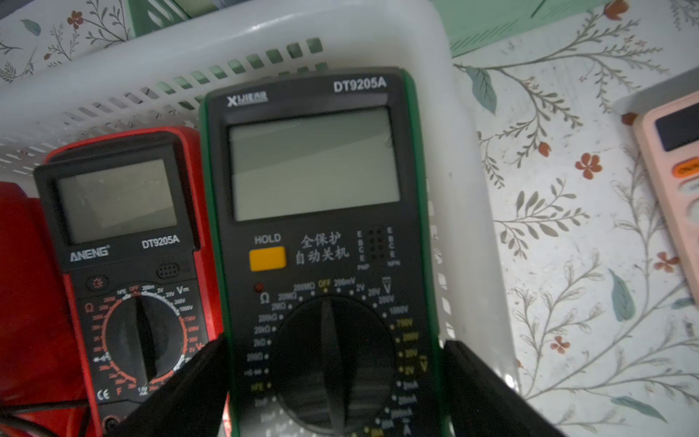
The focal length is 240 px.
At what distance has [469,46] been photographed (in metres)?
0.19

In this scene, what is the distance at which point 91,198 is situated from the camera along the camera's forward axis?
13.8cm

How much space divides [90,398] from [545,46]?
0.38 meters

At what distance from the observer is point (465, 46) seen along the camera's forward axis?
0.612ft

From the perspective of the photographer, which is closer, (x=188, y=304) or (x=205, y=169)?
(x=205, y=169)

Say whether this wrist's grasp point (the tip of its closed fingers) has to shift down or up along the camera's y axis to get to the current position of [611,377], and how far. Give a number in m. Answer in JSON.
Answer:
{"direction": "down", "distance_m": 0.061}

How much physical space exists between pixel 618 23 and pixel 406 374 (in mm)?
277

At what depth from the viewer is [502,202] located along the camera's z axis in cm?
19.0

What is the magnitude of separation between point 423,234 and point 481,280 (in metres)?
0.03

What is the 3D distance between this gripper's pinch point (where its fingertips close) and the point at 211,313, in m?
0.08

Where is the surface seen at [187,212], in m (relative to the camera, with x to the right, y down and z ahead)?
(-0.082, -0.001, 0.134)

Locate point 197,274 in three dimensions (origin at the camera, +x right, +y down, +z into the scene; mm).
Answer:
(-77, 31, 134)

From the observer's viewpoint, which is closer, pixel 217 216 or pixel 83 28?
pixel 217 216

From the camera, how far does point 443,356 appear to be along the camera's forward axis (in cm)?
8.5

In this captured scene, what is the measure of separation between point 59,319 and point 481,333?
230 mm

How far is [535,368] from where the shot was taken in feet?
0.61

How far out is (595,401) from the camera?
0.593 ft

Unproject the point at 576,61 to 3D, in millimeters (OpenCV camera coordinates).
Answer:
(180, -107, 185)

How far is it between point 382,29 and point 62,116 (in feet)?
0.62

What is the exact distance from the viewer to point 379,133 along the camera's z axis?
0.09 m

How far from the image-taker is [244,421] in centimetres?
8.2

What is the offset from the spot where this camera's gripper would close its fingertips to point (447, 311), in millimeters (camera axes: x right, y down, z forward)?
(47, -11, 12)

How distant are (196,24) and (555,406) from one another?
32.8cm

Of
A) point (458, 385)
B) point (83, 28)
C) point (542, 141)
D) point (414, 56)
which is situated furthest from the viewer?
point (83, 28)

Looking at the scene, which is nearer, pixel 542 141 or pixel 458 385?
pixel 458 385

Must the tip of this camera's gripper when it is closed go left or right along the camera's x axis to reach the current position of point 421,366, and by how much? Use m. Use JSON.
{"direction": "right", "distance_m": 0.027}

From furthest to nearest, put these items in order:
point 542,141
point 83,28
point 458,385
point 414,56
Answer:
point 83,28 > point 542,141 > point 414,56 > point 458,385
